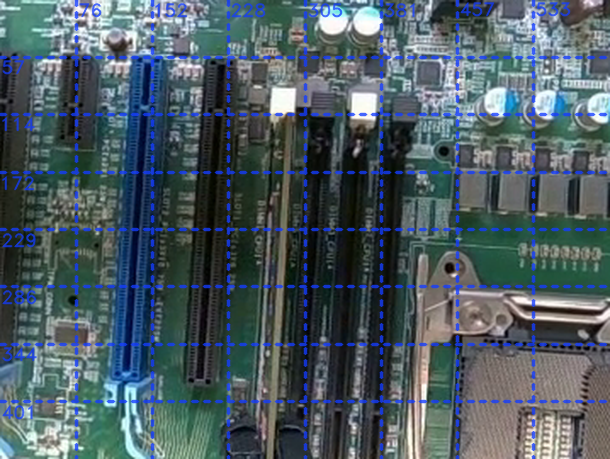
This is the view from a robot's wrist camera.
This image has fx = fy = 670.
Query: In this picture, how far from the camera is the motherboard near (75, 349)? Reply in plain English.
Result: Around 18.7 centimetres.
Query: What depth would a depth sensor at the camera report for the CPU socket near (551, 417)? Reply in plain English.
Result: 18.9 centimetres, roughly.
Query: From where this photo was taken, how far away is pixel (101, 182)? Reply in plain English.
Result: That's 19.0 centimetres.
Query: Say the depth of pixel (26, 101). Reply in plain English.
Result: 18.6 centimetres or so.
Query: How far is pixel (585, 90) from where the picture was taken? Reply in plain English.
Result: Roughly 19.6 centimetres from the viewpoint.
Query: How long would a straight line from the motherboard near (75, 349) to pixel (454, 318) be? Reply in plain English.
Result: My estimate is 10.7 centimetres.
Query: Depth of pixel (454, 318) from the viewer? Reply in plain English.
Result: Looks like 18.7 centimetres.
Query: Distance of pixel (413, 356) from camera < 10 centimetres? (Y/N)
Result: N
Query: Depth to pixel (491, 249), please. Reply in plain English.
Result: Roughly 19.2 centimetres from the viewpoint.
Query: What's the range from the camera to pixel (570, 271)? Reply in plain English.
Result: 19.3 centimetres from the camera.
